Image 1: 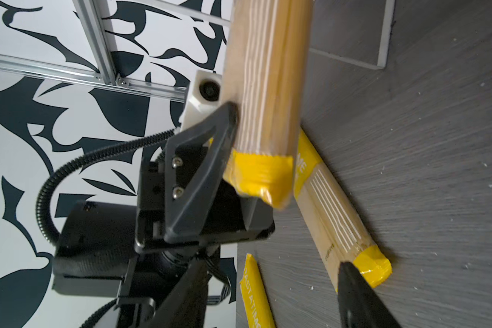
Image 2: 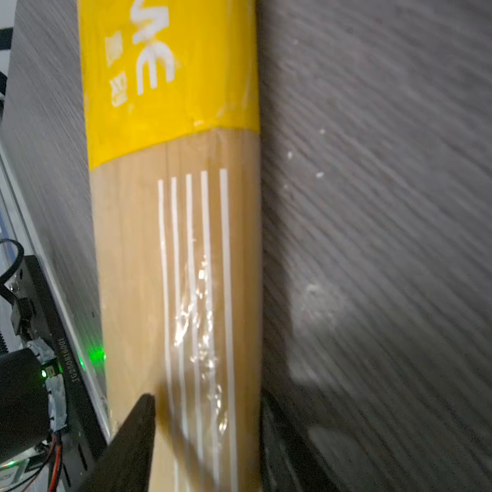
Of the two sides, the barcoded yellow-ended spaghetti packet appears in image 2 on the left.
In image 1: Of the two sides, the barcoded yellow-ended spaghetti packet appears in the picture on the right.
